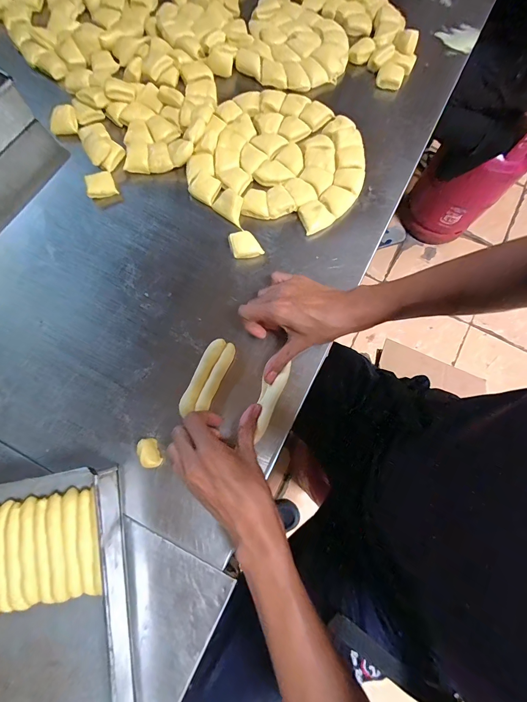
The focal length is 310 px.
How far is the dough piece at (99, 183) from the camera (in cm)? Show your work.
Edge pixels: (86, 190), (115, 182)
Real size ≈ 4.4 cm
Size in pixels = √((115 - 86)² + (190 - 182)²) = 30 px
Distance from the camera = focal length × real size / size in pixels = 310 × 4.4 / 30 = 45.5 cm
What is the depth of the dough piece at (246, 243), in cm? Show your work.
Edge pixels: (230, 250), (264, 250)
Real size ≈ 4.7 cm
Size in pixels = 264 - 230 = 34 px
Distance from the camera = focal length × real size / size in pixels = 310 × 4.7 / 34 = 42.9 cm
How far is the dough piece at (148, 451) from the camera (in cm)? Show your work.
Edge pixels: (149, 437), (149, 469)
Real size ≈ 3.6 cm
Size in pixels = 469 - 437 = 32 px
Distance from the camera = focal length × real size / size in pixels = 310 × 3.6 / 32 = 34.9 cm
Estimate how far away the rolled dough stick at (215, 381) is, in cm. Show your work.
Edge pixels: (233, 344), (199, 412)
Real size ≈ 9.4 cm
Size in pixels = √((233 - 199)² + (412 - 344)²) = 76 px
Distance from the camera = focal length × real size / size in pixels = 310 × 9.4 / 76 = 38.3 cm
